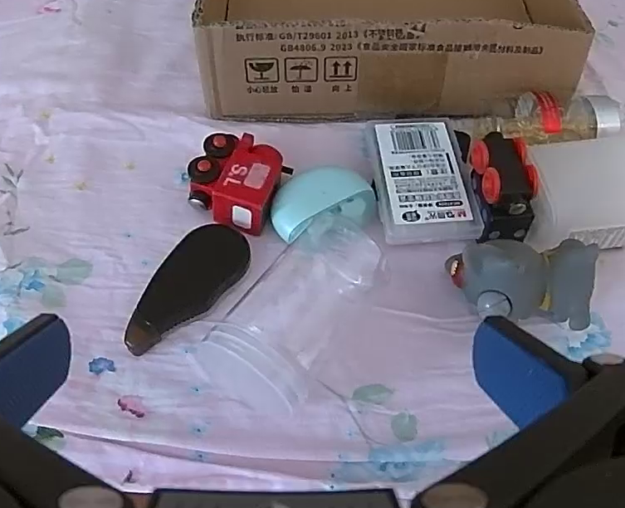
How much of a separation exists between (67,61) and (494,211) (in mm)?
323

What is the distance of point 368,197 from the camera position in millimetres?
342

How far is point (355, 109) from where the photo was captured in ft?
1.281

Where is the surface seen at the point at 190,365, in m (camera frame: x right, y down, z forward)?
(-0.060, 0.056, 0.301)

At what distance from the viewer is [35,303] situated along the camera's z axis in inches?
12.21

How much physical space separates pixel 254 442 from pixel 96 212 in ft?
0.548

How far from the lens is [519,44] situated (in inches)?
13.62

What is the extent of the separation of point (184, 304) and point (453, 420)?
0.471ft

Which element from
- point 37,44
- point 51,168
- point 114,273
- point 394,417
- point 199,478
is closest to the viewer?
point 199,478

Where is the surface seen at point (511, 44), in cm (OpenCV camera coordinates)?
(12.3, -12.4, 34.7)

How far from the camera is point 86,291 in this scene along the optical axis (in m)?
0.320

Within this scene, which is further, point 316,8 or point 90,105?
point 316,8

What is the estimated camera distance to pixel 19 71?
1.367ft

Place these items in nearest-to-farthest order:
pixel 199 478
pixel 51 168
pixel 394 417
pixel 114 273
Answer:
1. pixel 199 478
2. pixel 394 417
3. pixel 114 273
4. pixel 51 168

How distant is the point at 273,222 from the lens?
0.337m

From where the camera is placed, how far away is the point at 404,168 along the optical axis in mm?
351

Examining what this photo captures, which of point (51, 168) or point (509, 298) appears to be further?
point (51, 168)

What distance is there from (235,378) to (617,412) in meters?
0.232

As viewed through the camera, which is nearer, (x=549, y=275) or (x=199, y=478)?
(x=199, y=478)

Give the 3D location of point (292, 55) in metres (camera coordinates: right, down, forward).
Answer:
(-0.011, -0.117, 0.352)

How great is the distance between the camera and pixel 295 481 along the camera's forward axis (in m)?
0.268

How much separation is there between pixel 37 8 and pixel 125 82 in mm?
147

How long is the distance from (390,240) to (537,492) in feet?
0.880
